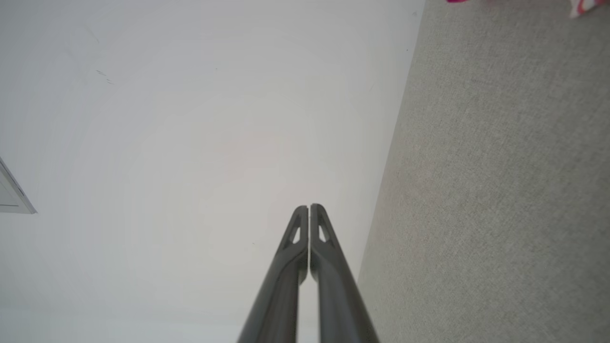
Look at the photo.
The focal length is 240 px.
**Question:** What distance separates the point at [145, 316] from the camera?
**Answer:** approximately 30.3 inches

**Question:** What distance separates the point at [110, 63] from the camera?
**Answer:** approximately 19.0 inches

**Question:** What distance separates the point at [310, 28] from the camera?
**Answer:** approximately 19.2 inches

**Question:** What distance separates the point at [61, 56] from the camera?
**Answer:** approximately 18.5 inches

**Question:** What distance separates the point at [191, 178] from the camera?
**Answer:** approximately 23.3 inches

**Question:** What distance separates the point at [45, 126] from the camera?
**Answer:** approximately 20.3 inches

